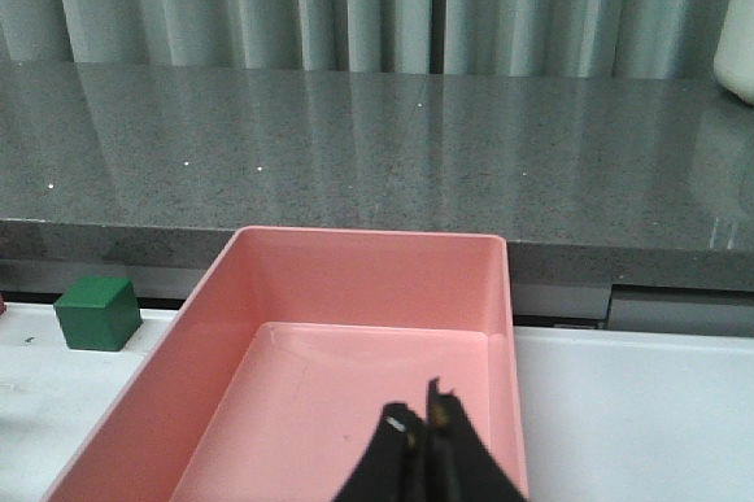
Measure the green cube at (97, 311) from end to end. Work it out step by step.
Real span ≈ 6.8 cm
Edges: (97, 276), (97, 349)
Apparent span = 349 - 276 = 73 px
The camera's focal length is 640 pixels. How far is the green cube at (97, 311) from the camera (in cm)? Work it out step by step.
Distance from the camera = focal length × real span / apparent span = 640 × 6.8 / 73 = 59.6 cm
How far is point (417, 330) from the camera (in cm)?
60.9
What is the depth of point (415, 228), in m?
0.60
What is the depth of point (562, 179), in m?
0.71
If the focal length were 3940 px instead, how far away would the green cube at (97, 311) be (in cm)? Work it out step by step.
Distance from the camera = focal length × real span / apparent span = 3940 × 6.8 / 73 = 367.0 cm
